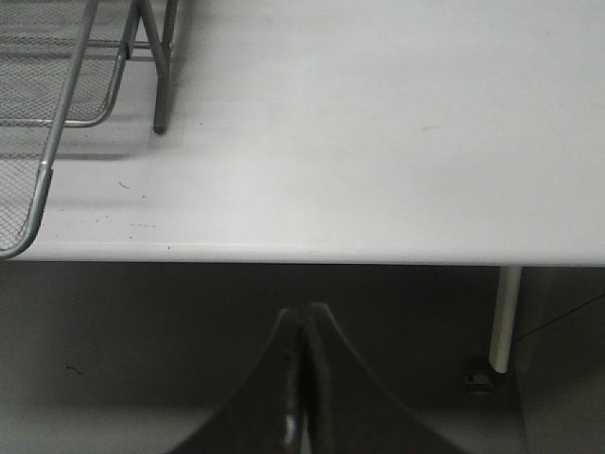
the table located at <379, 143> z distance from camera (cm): 42
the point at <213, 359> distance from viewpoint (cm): 107
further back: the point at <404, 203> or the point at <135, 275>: point at <135, 275>
